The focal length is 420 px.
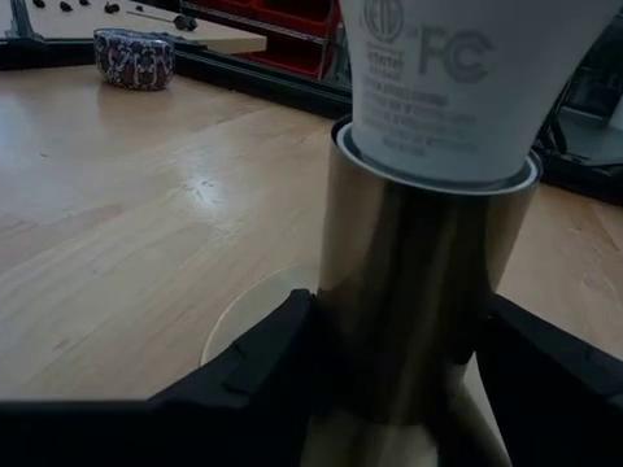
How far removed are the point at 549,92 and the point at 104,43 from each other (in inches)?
14.89

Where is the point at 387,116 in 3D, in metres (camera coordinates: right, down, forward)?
(0.012, -0.019, 0.067)

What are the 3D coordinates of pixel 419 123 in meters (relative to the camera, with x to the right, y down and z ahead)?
(0.017, -0.017, 0.064)

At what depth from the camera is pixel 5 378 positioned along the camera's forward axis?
0.122m

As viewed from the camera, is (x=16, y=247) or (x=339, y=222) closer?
(x=339, y=222)

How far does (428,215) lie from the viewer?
0.223 ft

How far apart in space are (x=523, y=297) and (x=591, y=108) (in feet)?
12.405

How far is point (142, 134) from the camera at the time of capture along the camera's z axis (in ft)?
0.947

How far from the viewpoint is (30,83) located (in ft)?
1.098

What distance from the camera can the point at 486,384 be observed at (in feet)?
0.301

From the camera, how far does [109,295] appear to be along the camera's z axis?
155 mm

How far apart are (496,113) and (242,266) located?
0.138m

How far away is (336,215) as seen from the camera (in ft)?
0.263

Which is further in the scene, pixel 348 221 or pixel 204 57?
pixel 204 57

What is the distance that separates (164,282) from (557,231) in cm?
24.9

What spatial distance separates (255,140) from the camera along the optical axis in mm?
320

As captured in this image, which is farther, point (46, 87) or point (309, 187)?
point (46, 87)
